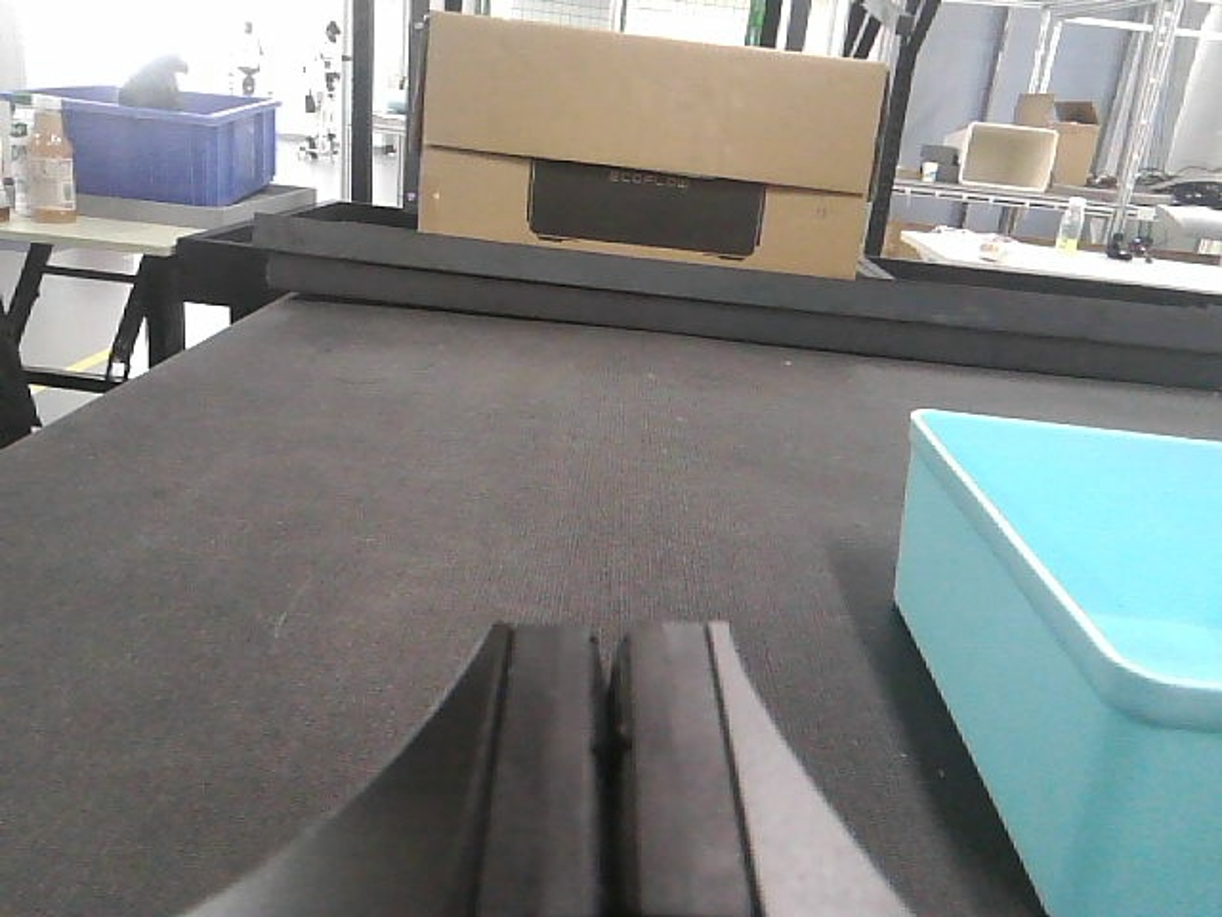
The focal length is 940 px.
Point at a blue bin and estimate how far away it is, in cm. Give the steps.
Location: (205, 153)
Edge pixels: (147, 199), (154, 110)
Size in pixels = sqrt((154 - 147)**2 + (199 - 110)**2) = 89 px
Real size ~ 13.6 cm
Depth = focal length * real size / size in pixels = 940 * 13.6 / 89 = 143.6 cm
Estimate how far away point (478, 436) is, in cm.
65.4
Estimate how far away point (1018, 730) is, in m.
0.328
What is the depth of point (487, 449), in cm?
63.5
